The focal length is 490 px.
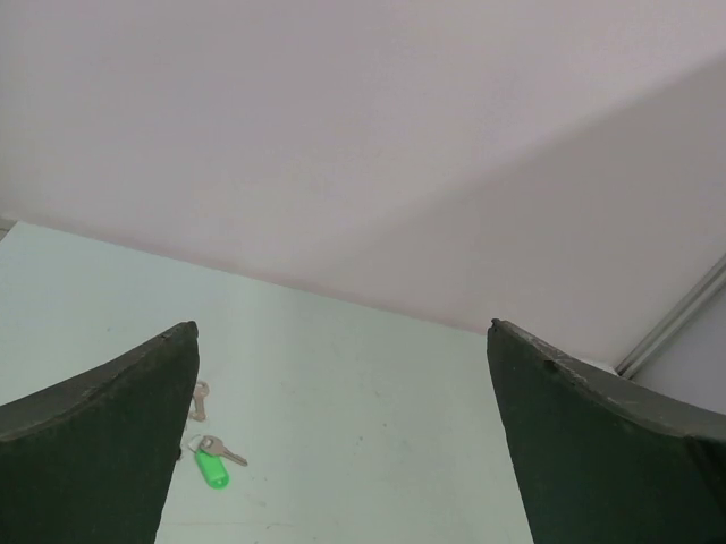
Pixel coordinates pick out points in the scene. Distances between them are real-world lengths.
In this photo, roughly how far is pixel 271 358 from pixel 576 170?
1.745ft

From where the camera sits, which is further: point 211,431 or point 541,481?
point 211,431

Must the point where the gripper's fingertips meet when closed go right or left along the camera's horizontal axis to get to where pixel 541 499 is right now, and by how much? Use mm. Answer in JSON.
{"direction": "right", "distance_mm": 47}

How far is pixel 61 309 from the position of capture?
56.7cm

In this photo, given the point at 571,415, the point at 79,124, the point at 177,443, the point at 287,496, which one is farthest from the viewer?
the point at 79,124

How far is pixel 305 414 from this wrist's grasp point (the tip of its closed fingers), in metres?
0.48

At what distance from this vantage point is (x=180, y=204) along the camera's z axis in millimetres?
685

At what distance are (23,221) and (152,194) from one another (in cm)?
18.4

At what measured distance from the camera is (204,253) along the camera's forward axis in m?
0.74

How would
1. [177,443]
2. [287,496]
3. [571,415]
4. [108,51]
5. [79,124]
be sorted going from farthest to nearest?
[79,124] → [108,51] → [287,496] → [177,443] → [571,415]

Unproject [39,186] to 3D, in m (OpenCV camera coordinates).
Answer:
(-0.437, -0.115, 0.640)

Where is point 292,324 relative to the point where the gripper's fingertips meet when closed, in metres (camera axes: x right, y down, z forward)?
(-0.099, 0.059, 0.568)

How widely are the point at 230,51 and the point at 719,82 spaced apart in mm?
675

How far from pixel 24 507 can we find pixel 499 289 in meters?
0.85

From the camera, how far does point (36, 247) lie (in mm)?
628

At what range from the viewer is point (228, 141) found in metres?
0.64

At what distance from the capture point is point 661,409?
0.08 m

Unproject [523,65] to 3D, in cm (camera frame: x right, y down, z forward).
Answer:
(21.0, -27.2, 64.5)

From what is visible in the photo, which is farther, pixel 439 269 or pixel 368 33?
pixel 439 269

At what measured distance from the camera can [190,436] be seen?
0.51 m

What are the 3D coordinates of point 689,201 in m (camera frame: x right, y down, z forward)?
(0.537, -0.117, 0.815)

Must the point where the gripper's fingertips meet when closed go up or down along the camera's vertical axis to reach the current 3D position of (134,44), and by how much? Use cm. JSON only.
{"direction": "up", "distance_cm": 28.6}

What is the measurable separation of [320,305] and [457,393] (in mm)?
252

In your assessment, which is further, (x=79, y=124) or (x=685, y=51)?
(x=685, y=51)

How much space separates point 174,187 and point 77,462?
64.4 cm

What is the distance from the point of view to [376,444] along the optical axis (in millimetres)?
601

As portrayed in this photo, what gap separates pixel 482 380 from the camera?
31.44 inches
